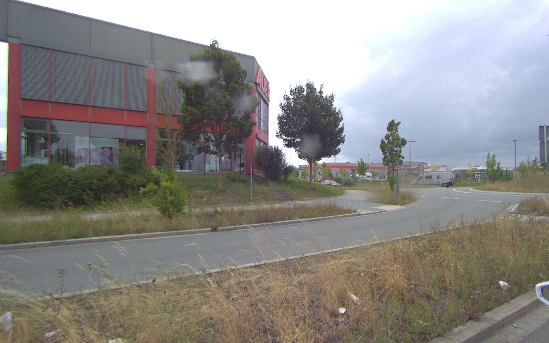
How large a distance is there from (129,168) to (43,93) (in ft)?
31.2

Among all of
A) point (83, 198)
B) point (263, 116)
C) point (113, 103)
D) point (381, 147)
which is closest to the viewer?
point (83, 198)

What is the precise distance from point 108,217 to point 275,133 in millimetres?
13600

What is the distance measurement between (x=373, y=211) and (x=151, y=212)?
360 inches

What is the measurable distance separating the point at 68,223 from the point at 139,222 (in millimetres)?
1936

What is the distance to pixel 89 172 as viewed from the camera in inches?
503

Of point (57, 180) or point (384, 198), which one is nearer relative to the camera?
point (57, 180)

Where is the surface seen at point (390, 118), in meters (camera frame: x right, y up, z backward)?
(9.56, 4.46, -23.59)

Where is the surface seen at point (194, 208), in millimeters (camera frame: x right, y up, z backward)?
(-3762, -1528, -12960)

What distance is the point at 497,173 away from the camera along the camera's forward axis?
5514cm

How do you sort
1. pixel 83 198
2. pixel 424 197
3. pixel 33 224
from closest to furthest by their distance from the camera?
pixel 33 224
pixel 83 198
pixel 424 197

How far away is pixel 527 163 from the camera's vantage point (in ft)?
199

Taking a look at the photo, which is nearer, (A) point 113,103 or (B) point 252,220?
(B) point 252,220

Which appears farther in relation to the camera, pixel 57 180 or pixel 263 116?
pixel 263 116

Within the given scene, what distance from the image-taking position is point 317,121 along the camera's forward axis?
20.1m

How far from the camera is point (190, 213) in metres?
10.8

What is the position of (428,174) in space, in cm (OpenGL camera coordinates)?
(2532, -18, -4686)

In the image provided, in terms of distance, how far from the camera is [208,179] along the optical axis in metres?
20.4

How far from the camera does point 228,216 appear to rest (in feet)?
31.0

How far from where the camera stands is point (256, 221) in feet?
31.8

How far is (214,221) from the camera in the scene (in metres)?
9.15

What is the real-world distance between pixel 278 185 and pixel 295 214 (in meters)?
9.70

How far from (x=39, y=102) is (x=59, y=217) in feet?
47.6
